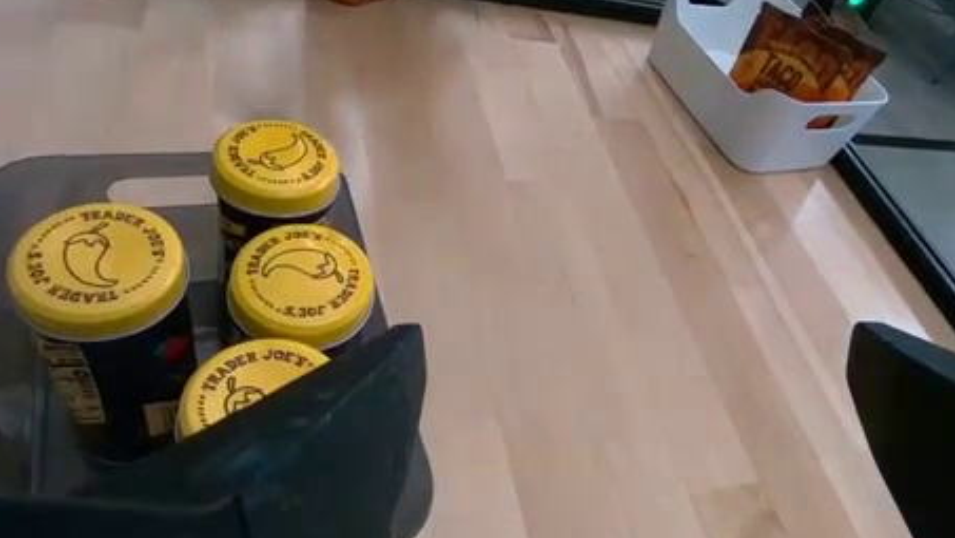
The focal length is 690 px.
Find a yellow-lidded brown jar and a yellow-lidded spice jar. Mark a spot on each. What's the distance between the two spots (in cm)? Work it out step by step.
Yellow-lidded brown jar: pixel (95, 260), depth: about 22.4 cm
Yellow-lidded spice jar: pixel (260, 363), depth: about 21.7 cm
Offset across the image: about 6.6 cm
Depth offset = 22.4 - 21.7 = 0.7 cm
Straight-line distance = sqrt(offset across the image^2 + depth offset^2) = sqrt(6.6^2 + 0.7^2) = 6.6 cm
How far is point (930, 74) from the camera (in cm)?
360.3
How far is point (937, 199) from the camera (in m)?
2.686
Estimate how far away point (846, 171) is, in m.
0.640
